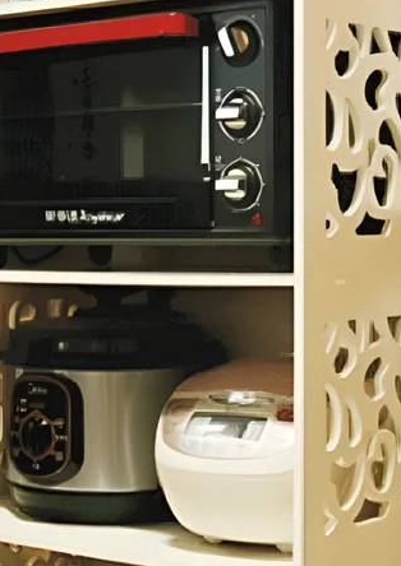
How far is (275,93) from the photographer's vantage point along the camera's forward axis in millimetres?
1507

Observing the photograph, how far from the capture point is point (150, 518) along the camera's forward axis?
5.66 ft

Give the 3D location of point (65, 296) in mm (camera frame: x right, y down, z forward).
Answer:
(-203, 20, 2093)

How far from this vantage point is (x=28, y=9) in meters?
1.68

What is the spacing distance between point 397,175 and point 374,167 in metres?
0.05

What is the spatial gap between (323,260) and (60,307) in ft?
2.39

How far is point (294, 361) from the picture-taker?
1.56 m

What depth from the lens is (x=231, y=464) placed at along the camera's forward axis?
4.98ft

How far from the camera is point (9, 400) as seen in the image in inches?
71.7

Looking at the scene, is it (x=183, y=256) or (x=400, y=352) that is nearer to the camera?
(x=400, y=352)

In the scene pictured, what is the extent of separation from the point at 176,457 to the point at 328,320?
253 mm

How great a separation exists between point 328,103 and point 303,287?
0.75 feet

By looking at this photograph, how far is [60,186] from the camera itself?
1706mm

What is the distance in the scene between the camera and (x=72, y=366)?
68.1 inches

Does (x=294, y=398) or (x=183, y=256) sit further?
(x=183, y=256)

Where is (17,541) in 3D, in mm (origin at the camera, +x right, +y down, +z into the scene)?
(-223, 314, 1669)

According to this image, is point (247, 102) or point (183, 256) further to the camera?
point (183, 256)

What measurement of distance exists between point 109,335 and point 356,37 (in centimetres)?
49

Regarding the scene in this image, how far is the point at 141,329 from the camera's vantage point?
5.85 ft

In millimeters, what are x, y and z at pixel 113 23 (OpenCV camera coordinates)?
(-99, -294, 1594)

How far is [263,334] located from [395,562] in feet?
1.42
